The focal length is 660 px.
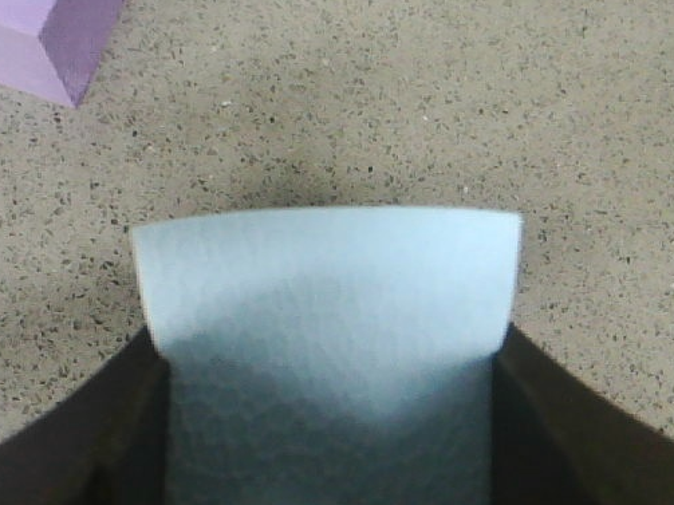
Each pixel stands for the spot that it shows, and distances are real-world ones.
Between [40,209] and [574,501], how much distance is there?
0.736ft

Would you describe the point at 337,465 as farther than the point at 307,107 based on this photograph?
No

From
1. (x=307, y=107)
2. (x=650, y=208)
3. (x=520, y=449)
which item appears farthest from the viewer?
(x=650, y=208)

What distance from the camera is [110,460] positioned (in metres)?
0.075

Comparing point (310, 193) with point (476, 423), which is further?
point (310, 193)

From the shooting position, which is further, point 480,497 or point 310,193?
point 310,193

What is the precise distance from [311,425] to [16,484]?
0.135 ft

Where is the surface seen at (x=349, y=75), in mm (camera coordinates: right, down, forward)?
(5, -76, 279)

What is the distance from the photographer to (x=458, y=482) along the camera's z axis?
10.0 centimetres

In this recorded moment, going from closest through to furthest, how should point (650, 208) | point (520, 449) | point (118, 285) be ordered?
point (520, 449) < point (118, 285) < point (650, 208)

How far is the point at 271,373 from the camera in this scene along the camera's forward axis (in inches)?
3.83

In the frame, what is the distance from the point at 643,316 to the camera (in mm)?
284

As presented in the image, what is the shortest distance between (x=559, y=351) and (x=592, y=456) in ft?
0.691

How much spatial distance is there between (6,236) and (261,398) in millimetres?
184

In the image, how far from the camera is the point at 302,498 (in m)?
0.098

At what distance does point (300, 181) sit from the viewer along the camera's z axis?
267mm

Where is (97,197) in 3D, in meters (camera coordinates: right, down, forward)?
(-0.092, -0.021, 0.251)

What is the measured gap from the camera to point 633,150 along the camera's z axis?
0.978 feet

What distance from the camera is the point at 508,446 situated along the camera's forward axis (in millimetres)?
93

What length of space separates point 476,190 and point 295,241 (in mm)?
198

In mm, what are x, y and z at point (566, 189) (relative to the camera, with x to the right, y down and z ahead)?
(100, -28, 289)

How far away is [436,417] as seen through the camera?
3.90 inches

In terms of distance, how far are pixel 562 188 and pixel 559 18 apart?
83 millimetres
